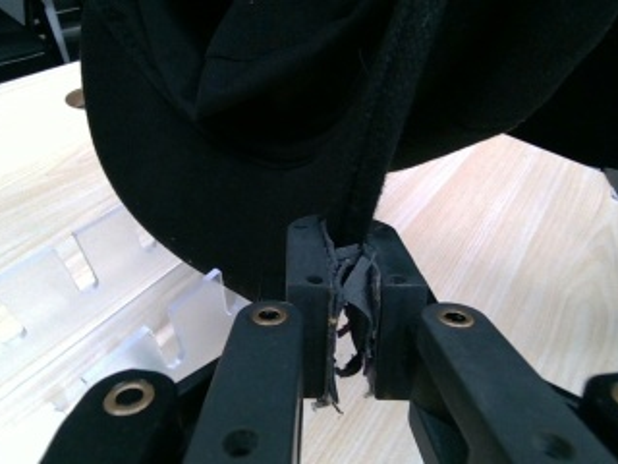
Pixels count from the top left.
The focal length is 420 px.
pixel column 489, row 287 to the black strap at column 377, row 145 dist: 9.6 in
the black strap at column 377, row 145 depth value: 3.3 in
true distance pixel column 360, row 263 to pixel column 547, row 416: 1.9 in
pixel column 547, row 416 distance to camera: 2.0 in
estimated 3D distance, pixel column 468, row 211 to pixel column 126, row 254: 10.5 in
